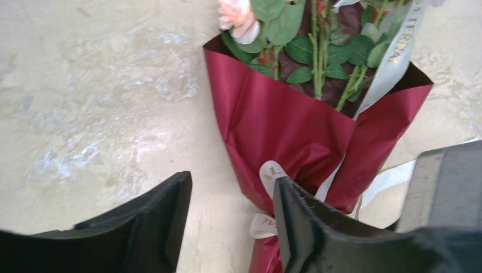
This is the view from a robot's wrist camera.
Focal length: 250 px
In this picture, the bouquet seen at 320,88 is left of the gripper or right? right
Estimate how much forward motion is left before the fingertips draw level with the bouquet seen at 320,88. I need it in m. 0.146 meters
